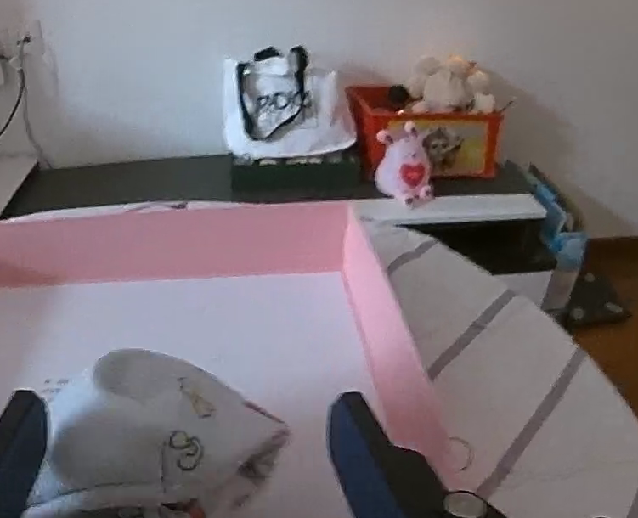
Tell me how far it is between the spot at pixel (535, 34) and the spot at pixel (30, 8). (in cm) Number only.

133.2

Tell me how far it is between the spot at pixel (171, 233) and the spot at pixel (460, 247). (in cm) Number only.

98.1

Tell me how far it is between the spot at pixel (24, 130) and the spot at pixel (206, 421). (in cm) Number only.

131.8

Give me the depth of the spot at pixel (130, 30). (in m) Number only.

1.107

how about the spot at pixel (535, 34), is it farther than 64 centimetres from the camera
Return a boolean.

True

